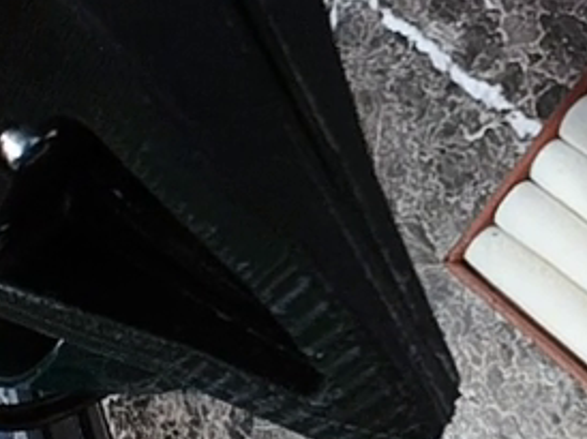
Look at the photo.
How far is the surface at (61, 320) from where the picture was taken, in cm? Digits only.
9.8
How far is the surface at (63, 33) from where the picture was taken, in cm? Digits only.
6.4
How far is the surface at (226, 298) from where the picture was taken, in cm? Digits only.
10.3
